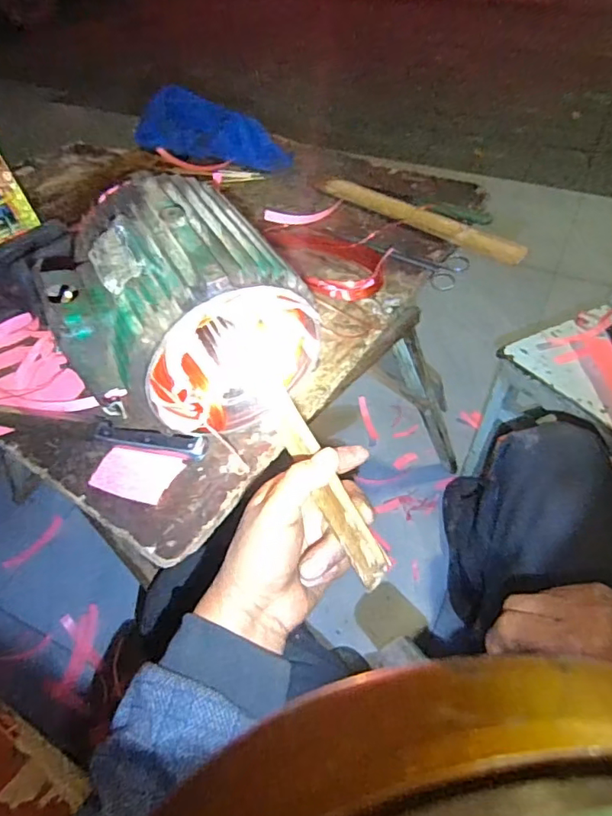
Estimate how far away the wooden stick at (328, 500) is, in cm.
40.8
